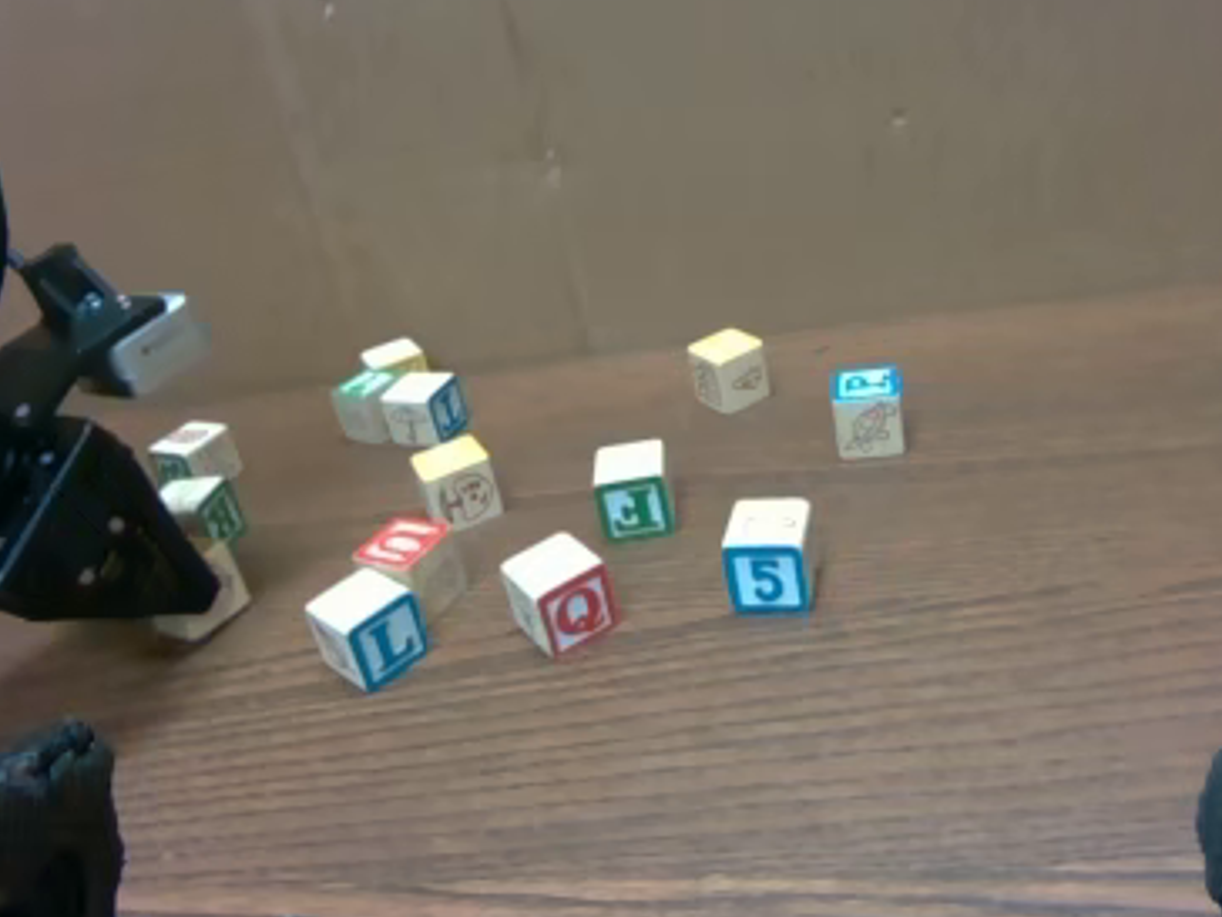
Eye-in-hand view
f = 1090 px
Am I right that the acorn-marked cube near (x=555, y=579) is wider than 5.8 cm? nope
I'm wondering whether the blue-marked cube near (x=773, y=522) is less wide than 1 cm. nope
Find the depth of the yellow-faced cube near (x=461, y=488). (in centimetres) 49.0 cm
How far off is the acorn-marked cube near (x=555, y=579) from whoever took this picture, in centimetres? 39.8 cm
